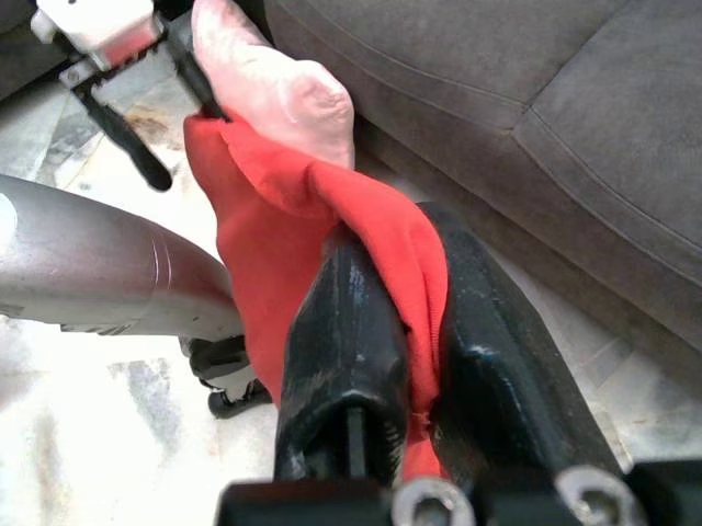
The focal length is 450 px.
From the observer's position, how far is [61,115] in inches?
46.15

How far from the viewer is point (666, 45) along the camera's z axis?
0.47 metres

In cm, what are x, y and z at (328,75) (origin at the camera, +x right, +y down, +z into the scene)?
(-3.1, -25.9, 63.7)

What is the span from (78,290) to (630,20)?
1.968 feet

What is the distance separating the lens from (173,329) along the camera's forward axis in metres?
0.36

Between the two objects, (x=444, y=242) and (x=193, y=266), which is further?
(x=193, y=266)

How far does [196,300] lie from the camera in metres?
0.36

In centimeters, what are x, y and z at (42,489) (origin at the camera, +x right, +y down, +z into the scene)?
(-66.6, 51.0, 95.5)

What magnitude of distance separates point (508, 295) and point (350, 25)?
0.62 metres

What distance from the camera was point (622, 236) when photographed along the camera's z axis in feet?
1.61

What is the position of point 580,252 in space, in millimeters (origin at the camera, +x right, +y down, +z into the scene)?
(292, -2, 556)

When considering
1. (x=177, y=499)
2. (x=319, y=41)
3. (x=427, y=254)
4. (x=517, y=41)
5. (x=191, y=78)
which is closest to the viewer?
(x=427, y=254)

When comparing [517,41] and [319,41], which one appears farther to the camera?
[319,41]

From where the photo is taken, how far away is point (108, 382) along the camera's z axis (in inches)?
42.11

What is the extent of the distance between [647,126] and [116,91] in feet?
1.59

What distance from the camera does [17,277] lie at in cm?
24.7

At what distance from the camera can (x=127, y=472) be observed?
0.95 metres

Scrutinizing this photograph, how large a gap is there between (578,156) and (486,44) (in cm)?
17.1

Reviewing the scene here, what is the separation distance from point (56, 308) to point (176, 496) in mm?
804

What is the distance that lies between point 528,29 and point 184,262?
0.46 metres

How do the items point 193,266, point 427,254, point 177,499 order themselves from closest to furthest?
point 427,254 → point 193,266 → point 177,499

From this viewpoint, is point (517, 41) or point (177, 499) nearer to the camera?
point (517, 41)

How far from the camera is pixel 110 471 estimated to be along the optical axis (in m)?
0.95
